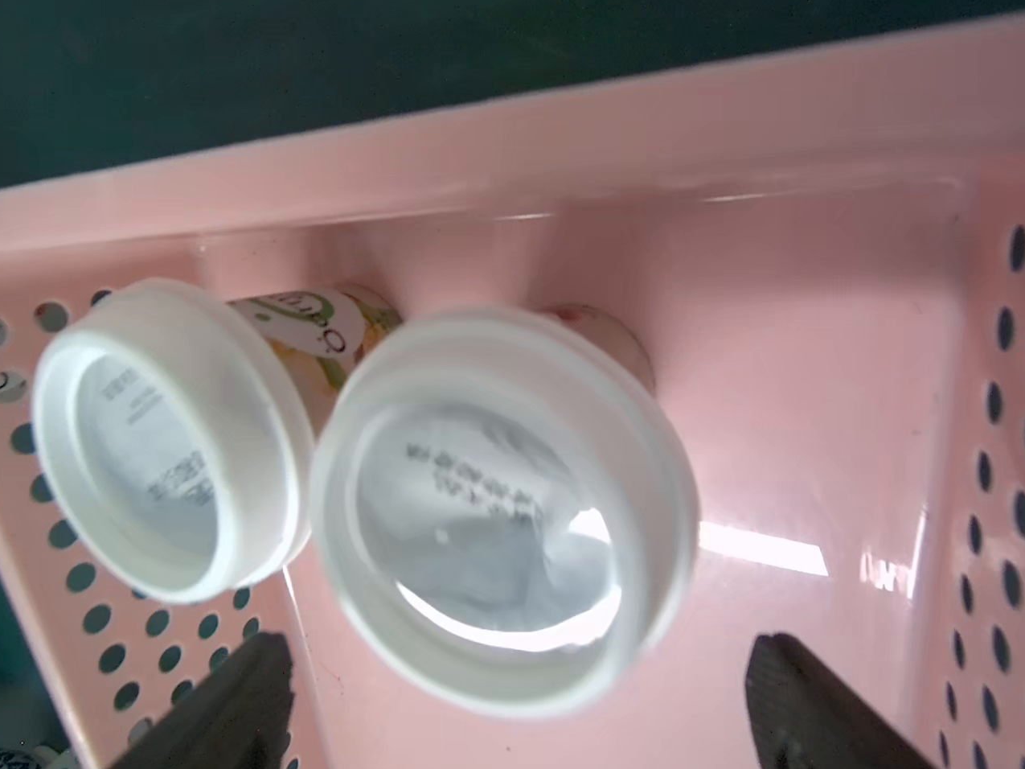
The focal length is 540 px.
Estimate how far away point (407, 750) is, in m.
0.243
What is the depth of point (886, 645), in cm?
15.1
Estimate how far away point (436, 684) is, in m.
0.097
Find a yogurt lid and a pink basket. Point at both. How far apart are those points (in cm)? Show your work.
Yogurt lid: at (505, 510), depth ≈ 9.5 cm
Pink basket: at (822, 400), depth ≈ 14.0 cm
Offset across the image ≈ 8.2 cm
Depth offset = 14.0 − 9.5 = 4.5 cm
Total distance = √(offset across the image² + depth offset²) = √(8.2² + 4.5²) = 9.4 cm
